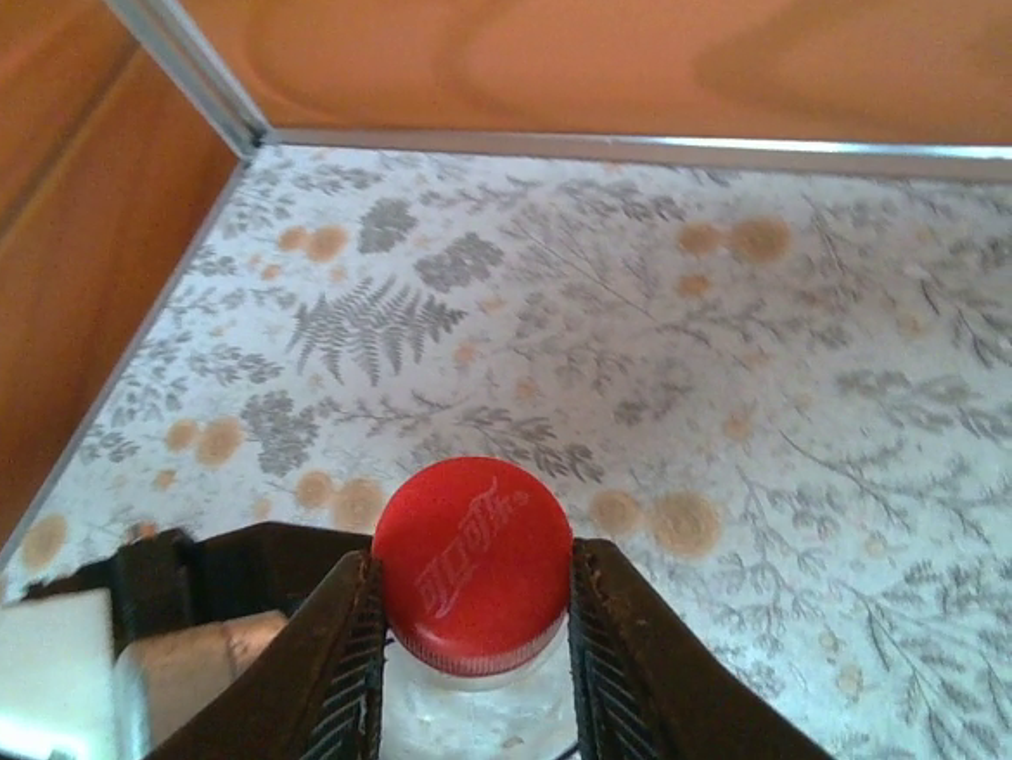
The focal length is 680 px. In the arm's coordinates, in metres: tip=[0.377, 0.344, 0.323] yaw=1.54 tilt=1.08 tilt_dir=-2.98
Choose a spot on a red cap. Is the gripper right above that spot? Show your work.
Red cap: pixel (473, 565)
Going straight down, the gripper lands at: (682, 726)
Error right in the image ≈ 0.001 m
Error up in the image ≈ 0.001 m
Image right, in the arm's axes = (cos(yaw), sin(yaw)) = (cos(1.54), sin(1.54)) = (0.031, 1.000)
Image up, in the arm's axes = (-sin(yaw), cos(yaw)) = (-1.000, 0.031)
Move = error right * image right + error up * image up = 0.001 * (0.031, 1.000) + 0.001 * (-1.000, 0.031) = (-0.001, 0.001) m
Goal = tip + move = (0.377, 0.344) + (-0.001, 0.001) = (0.376, 0.345) m
Length of the move = sqrt((-0.001)^2 + 0.001^2) = 0.001 m
Lined up (within 0.02 m)? 0.001 < 0.02, so yes
